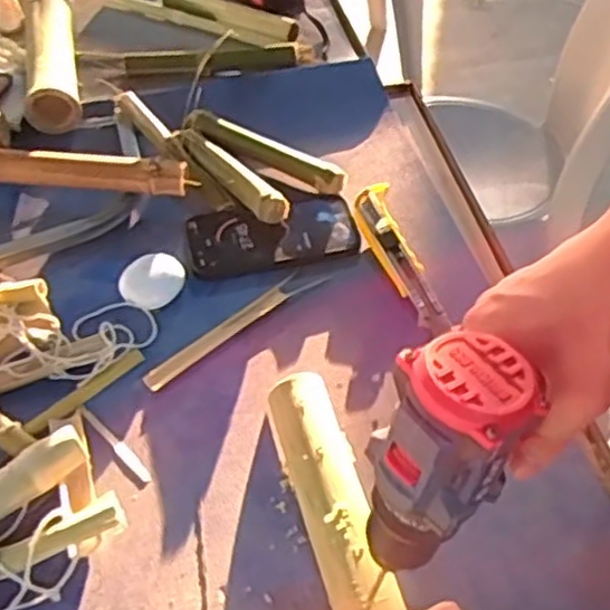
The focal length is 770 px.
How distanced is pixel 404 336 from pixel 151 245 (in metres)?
0.240

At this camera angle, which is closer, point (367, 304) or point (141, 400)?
point (141, 400)

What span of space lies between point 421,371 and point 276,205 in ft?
1.255

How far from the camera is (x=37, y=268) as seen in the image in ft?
2.247

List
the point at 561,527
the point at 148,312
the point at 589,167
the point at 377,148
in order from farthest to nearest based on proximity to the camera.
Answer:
the point at 589,167, the point at 377,148, the point at 148,312, the point at 561,527

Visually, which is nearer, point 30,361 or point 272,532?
point 272,532

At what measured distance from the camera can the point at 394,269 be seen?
0.659 metres

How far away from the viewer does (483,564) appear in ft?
1.630

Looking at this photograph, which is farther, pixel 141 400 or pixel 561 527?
pixel 141 400

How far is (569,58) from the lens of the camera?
1.362 meters

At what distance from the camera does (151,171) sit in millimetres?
693

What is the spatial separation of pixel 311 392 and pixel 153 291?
172 millimetres

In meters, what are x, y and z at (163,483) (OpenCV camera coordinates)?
(-0.099, 0.125, 0.546)

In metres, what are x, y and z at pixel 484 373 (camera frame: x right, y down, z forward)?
(0.077, 0.029, 0.329)

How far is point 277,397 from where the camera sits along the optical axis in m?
0.561

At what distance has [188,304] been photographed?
2.119 feet

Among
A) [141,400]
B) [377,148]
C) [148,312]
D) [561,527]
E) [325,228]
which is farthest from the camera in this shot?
[377,148]

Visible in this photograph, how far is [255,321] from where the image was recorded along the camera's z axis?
2.078 ft

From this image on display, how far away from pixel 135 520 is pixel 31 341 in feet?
0.541

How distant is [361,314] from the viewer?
25.13 inches

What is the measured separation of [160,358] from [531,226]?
0.890 m

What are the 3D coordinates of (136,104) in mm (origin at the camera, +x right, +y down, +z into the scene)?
(-170, -203, 778)

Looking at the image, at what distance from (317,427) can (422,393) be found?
224mm
